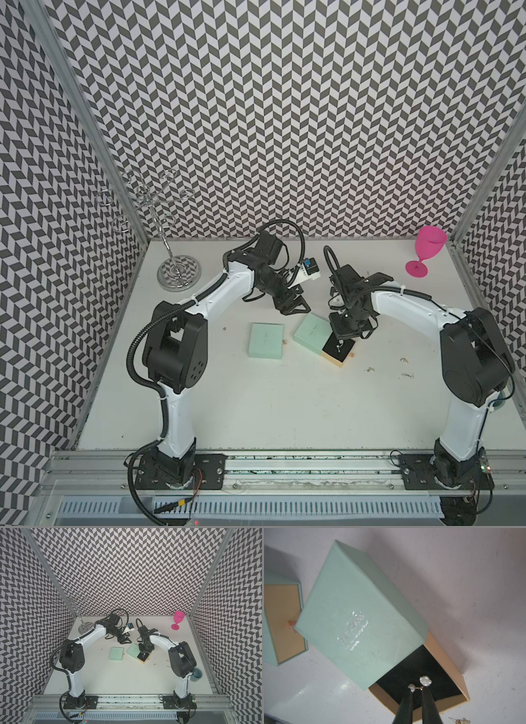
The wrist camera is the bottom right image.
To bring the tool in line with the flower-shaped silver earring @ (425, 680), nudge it right.
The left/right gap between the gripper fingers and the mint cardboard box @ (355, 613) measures 46 millimeters left.
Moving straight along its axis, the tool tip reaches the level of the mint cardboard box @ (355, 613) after 24 millimeters.
